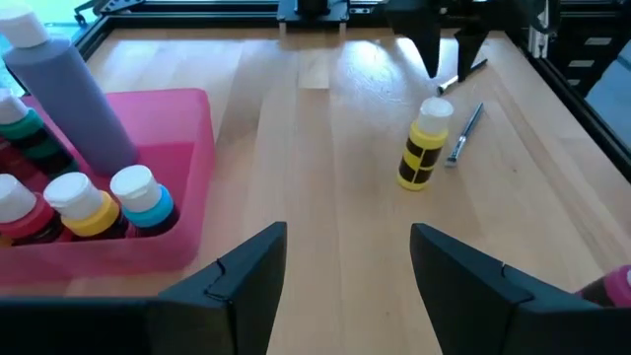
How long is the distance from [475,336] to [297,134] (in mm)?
346

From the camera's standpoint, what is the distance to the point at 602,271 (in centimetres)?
28.5

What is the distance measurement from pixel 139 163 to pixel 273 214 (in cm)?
17.5

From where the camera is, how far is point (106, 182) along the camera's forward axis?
0.345 metres

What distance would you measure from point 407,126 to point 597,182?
21.8 centimetres

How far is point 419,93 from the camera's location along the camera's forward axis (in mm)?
454

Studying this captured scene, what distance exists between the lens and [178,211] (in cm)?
25.5

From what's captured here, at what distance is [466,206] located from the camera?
1.082ft

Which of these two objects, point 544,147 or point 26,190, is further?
point 544,147

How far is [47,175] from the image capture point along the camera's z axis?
0.336 m

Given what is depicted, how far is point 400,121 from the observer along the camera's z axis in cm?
41.4

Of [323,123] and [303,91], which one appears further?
[303,91]

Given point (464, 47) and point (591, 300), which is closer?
point (591, 300)

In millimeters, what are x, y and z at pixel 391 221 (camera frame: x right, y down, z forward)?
(73, 40, 317)

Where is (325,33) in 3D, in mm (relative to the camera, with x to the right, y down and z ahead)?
(13, -263, 566)

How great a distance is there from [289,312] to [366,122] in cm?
25.2

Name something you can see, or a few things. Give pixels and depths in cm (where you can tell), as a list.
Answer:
- yellow bottle (422, 148): 29.5 cm
- tray (182, 177)

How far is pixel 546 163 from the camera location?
37.0 centimetres
